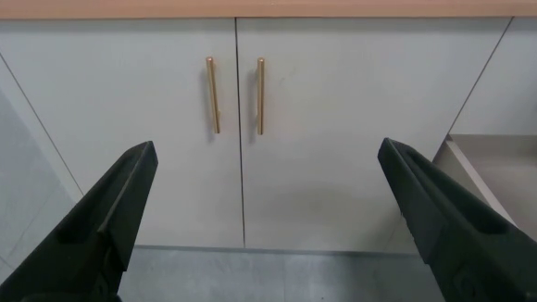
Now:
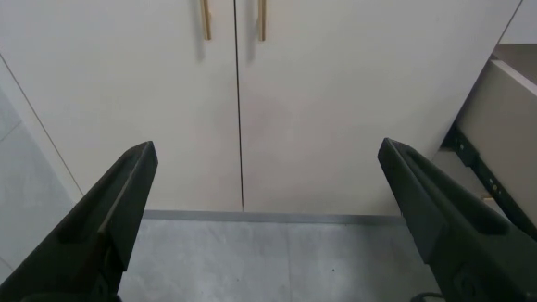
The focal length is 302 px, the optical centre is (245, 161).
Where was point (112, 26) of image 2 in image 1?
[140, 118]
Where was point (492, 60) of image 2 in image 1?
[446, 141]
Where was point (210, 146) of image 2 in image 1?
[217, 200]
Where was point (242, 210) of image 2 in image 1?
[243, 246]
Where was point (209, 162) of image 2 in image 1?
[216, 212]
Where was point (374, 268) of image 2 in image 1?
[358, 297]
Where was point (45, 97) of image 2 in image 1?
[81, 164]
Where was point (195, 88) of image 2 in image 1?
[206, 160]
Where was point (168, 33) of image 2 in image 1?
[185, 124]
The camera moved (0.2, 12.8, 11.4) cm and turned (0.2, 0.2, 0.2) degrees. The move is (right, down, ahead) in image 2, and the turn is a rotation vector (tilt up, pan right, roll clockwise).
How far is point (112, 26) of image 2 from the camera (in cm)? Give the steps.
Same point in image 1: (140, 118)
Lens distortion: small
Without the rotation = (140, 118) rotated by (-0.2, -0.2, -0.2) degrees = (139, 119)
Shift in y = 119 - 26 = 93 px
Pixels from centre = 119 - 161 = -42 px
Depth = (focal length * move down - pixels from centre * move ahead) / shift = (302 * 12.8 - (-42) * 11.4) / 93 = (3865.6 - (-478.8)) / 93 = 4344.4 / 93 = 46.7 cm
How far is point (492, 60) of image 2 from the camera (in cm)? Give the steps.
Same point in image 1: (446, 141)
Lens distortion: too large to triangulate
Estimated depth ≈ 49.1 cm
